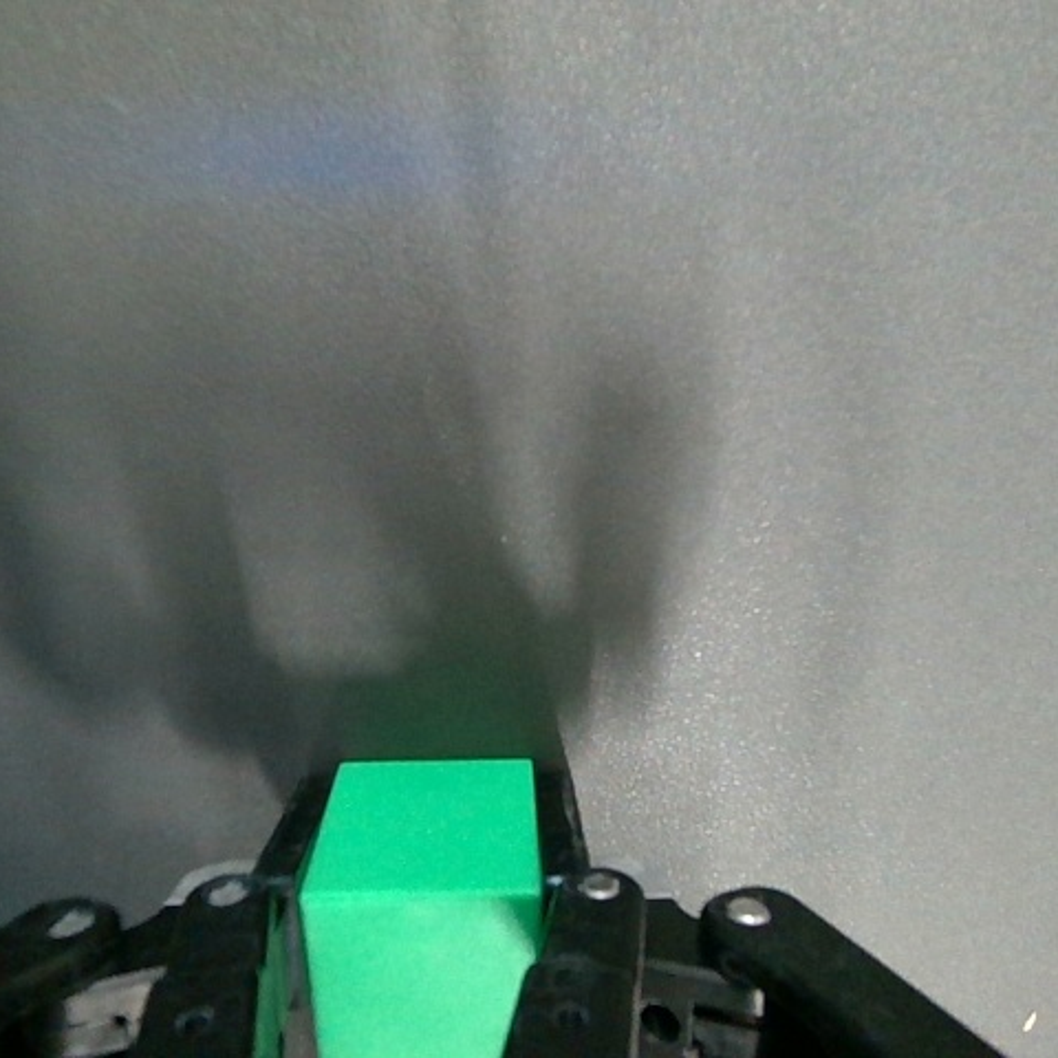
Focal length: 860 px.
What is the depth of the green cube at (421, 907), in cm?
12.0
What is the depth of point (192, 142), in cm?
11.7
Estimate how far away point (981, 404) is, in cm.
12.9
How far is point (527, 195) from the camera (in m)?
0.12
